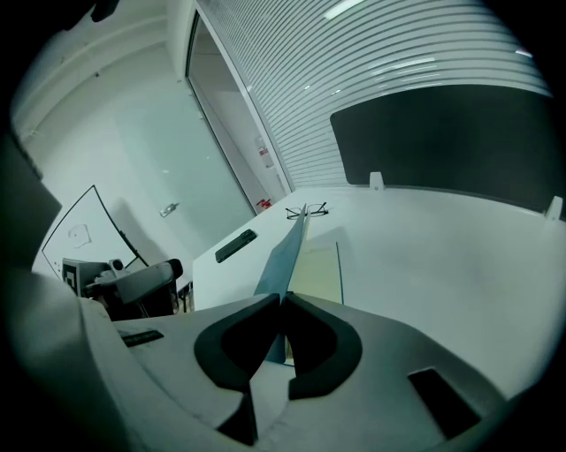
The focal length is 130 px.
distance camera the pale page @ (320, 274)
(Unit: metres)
0.210 m

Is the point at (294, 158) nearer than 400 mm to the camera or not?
No

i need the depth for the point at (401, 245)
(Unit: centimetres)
17.7 cm

